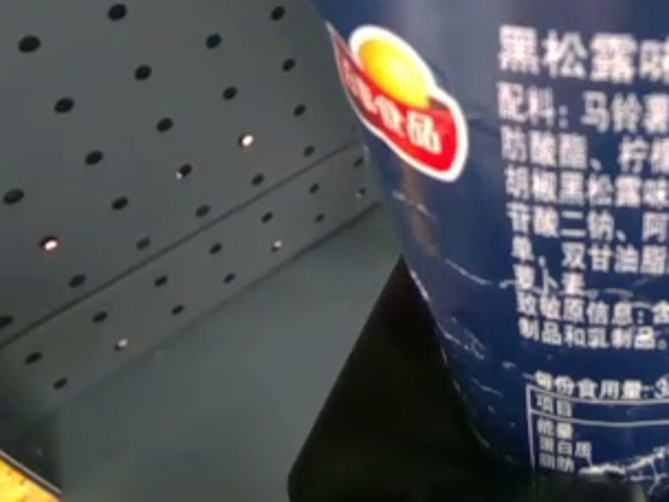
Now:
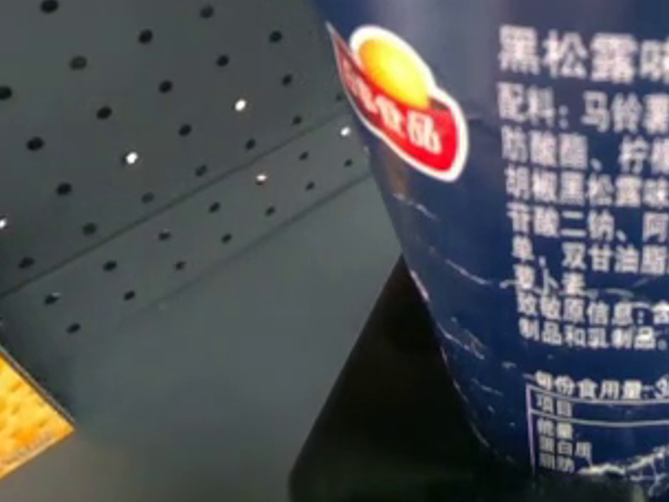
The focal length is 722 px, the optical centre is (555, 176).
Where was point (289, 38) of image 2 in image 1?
[303, 65]
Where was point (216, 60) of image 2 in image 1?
[222, 93]
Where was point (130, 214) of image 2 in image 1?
[123, 262]
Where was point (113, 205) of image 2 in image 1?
[104, 254]
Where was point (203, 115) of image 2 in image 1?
[205, 153]
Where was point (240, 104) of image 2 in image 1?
[248, 139]
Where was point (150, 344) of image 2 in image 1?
[144, 398]
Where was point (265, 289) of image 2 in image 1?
[270, 333]
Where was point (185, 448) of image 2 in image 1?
out of view
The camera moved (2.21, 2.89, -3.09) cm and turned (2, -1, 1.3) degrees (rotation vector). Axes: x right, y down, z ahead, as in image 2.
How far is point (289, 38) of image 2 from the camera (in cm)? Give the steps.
In image 1: (303, 65)
Lens distortion: small
Without the rotation = (303, 65) rotated by (-2, 1, -1.3) degrees = (316, 97)
Shift in y = 97 - 38 = 59 px
Pixels from centre = 97 - 176 = -79 px
Depth = (focal length * move down - pixels from centre * move ahead) / shift = (722 * 2.89 - (-79) * (-3.09)) / 59 = (2086.58 - 244.11) / 59 = 1842.47 / 59 = 31.2 cm
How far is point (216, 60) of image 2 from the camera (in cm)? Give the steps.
In image 1: (222, 93)
Lens distortion: small
Without the rotation = (222, 93) rotated by (-2, 1, -1.3) degrees = (237, 126)
Shift in y = 126 - 60 = 66 px
Pixels from centre = 126 - 176 = -50 px
Depth = (focal length * move down - pixels from centre * move ahead) / shift = (722 * 2.89 - (-50) * (-3.09)) / 66 = (2086.58 - 154.5) / 66 = 1932.08 / 66 = 29.3 cm
